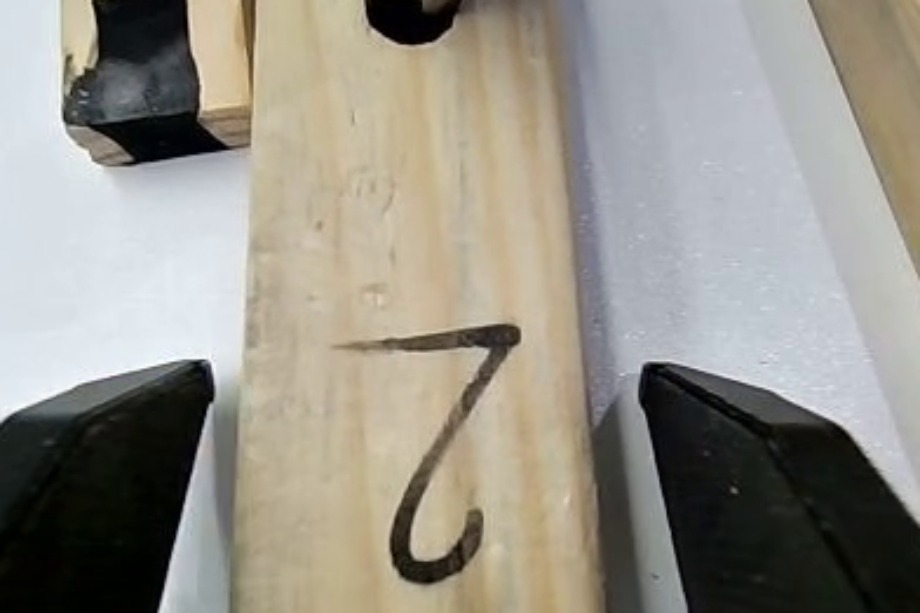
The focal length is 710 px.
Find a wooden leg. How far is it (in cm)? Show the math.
Position in the image: (393, 224)
Opposite edges: (247, 272), (573, 272)
Size in pixels = 573 - 247 = 326 px
Actual size: about 4.3 cm
Distance = focal length * actual size / size in pixels = 710 * 4.3 / 326 = 9.4 cm
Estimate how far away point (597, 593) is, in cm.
8.0
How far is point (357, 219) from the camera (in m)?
0.09
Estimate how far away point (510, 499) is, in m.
0.09
